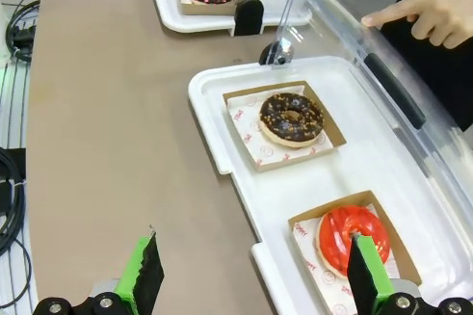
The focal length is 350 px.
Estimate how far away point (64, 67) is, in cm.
52.2
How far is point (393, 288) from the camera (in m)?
0.099
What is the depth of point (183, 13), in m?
0.625
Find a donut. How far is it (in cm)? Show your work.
Pixel: (290, 118)
Edges: (260, 109), (322, 130)
Span in pixels = √((322 - 260)² + (130 - 109)²) = 65 px
Physical span ≈ 9.3 cm
Distance from the camera = focal length × physical span / span in pixels = 350 × 9.3 / 65 = 50.1 cm
